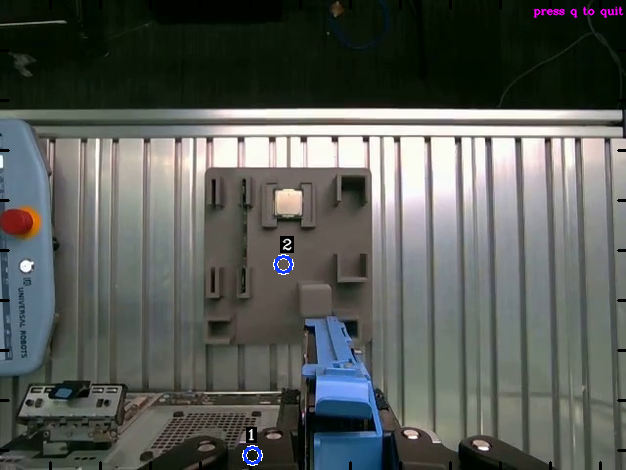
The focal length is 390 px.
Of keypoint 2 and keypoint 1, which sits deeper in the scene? Keypoint 2.
